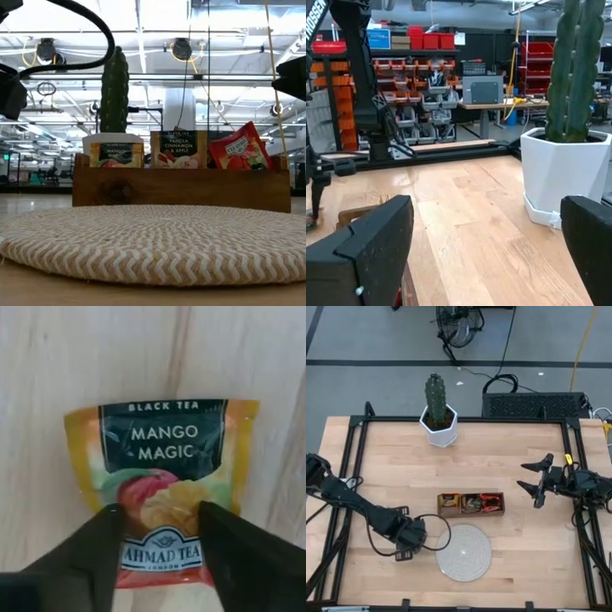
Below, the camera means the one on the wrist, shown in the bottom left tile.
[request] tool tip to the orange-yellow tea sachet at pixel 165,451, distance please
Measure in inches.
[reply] Around 1.6 inches to the orange-yellow tea sachet at pixel 165,451.
